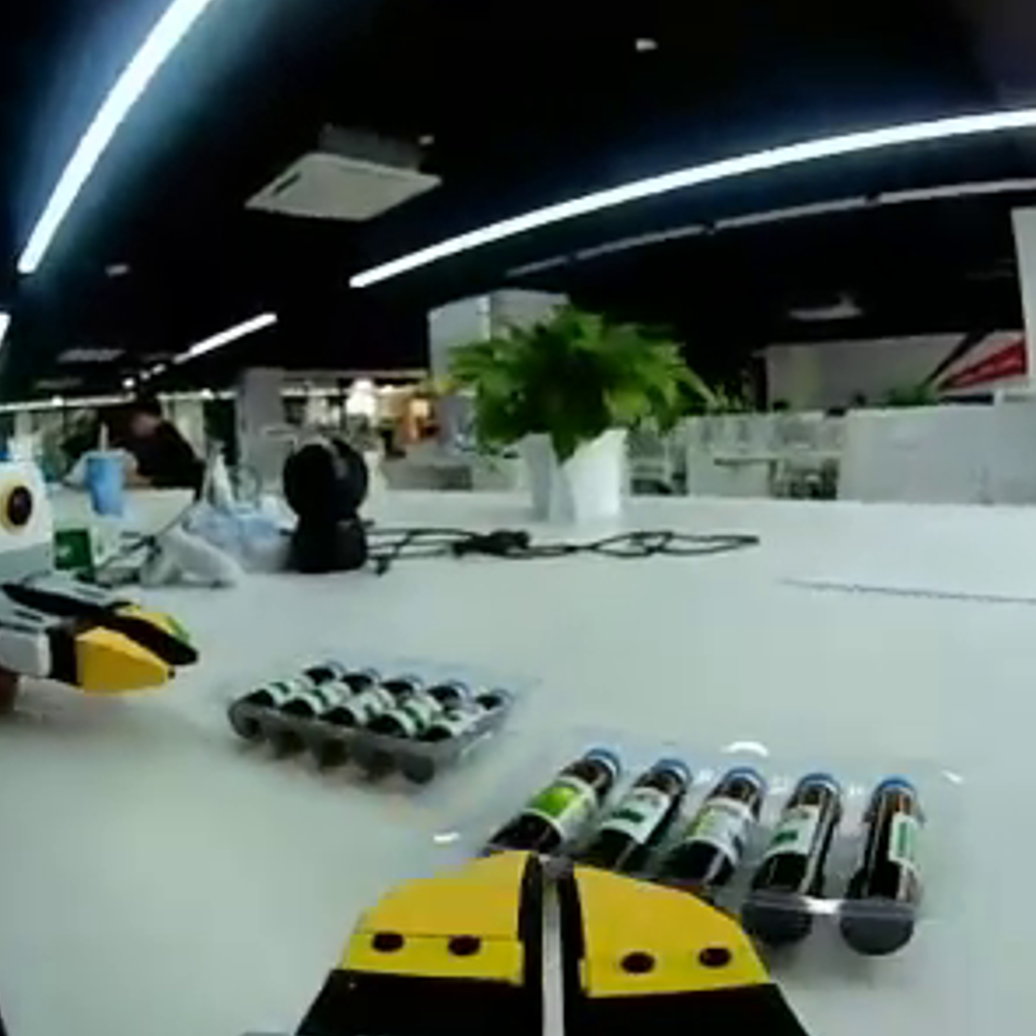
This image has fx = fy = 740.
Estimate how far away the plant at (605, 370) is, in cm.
107.5
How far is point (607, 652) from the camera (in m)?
0.432
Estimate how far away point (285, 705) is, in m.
0.301
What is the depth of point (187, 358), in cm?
621.1
